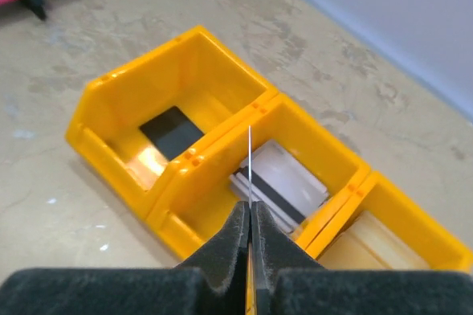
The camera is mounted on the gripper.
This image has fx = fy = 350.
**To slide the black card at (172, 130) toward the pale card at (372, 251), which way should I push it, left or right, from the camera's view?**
right

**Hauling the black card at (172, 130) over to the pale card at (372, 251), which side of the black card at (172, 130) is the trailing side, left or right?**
left

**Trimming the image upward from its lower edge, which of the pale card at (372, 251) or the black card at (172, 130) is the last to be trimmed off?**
the black card

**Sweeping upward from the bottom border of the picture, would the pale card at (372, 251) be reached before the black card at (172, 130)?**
yes

